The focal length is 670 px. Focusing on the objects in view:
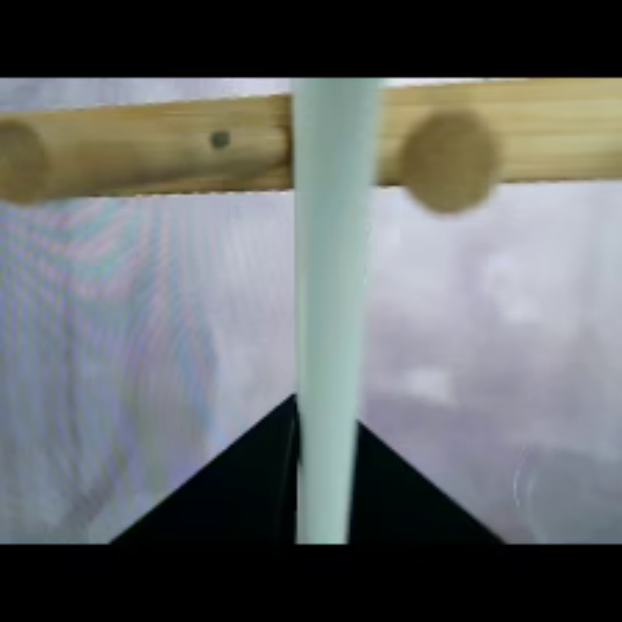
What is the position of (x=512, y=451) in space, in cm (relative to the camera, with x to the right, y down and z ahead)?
(5.8, 3.4, 17.5)

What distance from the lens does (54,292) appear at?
0.631ft

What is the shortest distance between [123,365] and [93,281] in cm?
2.5

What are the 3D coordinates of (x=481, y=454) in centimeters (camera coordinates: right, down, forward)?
(5.1, 3.5, 17.7)

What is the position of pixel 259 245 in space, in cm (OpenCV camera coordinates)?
(-0.8, -2.0, 17.5)

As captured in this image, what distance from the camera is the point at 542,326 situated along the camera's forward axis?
165mm

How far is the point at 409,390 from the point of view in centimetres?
17.7

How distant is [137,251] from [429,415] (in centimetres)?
9.1

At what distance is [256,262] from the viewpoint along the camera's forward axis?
0.576 feet

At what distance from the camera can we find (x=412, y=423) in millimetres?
179

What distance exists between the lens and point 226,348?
18.3cm

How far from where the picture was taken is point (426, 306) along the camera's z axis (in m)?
0.171

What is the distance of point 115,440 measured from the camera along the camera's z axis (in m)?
0.200

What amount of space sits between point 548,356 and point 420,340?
0.032m

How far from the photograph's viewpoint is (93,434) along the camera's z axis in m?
0.201

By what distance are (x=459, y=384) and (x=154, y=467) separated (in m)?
0.093

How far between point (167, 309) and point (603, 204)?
11.3cm

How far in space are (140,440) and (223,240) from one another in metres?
0.066
